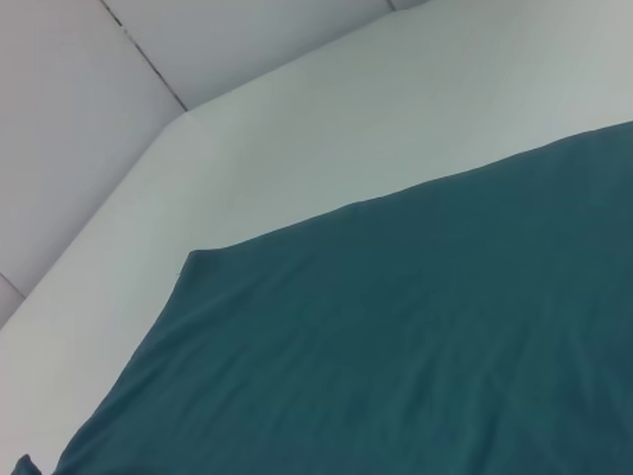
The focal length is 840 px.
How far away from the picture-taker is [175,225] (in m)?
0.874

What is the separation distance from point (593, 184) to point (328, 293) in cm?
18.9

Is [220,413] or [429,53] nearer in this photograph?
[220,413]

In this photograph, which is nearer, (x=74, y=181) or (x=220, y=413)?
(x=220, y=413)

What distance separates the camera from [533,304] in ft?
1.431

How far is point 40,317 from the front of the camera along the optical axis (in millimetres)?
903

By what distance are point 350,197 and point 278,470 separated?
27.4 centimetres

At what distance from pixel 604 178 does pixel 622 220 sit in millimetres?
46

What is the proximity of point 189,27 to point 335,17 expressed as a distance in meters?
0.213

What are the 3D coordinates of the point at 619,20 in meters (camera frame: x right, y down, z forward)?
(0.228, -0.163, 0.636)

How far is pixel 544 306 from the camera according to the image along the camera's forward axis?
0.431 metres

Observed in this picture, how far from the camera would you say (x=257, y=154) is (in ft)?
2.922

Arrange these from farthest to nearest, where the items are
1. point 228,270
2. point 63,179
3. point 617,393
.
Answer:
point 63,179
point 228,270
point 617,393

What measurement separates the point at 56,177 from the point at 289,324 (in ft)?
1.925

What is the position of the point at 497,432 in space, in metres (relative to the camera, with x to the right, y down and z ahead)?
(0.083, 0.090, 0.381)

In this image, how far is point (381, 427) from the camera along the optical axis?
17.09 inches

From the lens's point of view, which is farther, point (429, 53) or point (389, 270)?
point (429, 53)

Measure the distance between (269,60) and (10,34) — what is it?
31.3 centimetres

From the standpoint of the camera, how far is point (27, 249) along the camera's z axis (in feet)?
3.323

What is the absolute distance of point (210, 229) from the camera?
0.804 m

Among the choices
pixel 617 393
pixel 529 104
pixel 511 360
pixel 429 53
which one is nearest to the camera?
pixel 617 393

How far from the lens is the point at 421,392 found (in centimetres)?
43.6

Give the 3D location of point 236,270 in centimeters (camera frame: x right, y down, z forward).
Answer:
(-6.6, 2.7, 69.2)
